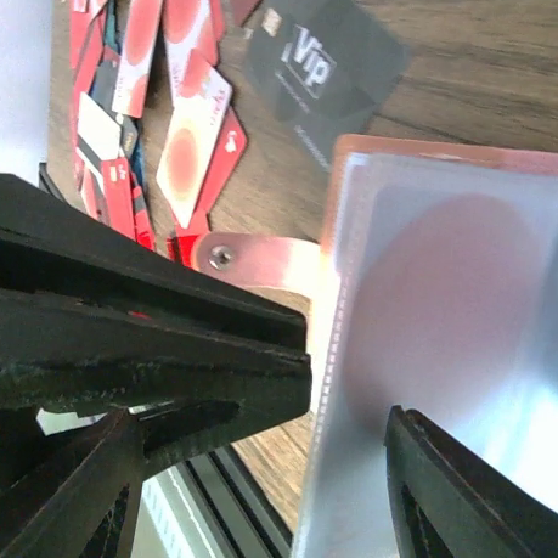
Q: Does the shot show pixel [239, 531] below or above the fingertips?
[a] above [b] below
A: b
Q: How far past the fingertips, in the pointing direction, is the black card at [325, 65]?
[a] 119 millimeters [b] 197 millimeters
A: a
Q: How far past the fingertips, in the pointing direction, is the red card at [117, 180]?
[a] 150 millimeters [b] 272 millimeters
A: b
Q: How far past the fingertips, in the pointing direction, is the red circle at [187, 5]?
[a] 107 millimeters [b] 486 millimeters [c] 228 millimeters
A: c
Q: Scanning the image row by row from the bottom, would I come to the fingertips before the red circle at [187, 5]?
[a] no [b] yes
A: b
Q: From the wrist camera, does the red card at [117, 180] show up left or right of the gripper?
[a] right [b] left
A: b
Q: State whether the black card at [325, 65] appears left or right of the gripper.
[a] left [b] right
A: b
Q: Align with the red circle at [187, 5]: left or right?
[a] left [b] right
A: a
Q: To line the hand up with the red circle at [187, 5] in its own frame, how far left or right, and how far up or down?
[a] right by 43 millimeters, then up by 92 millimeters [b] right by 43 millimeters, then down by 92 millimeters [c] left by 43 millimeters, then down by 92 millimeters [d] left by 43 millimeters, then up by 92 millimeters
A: d
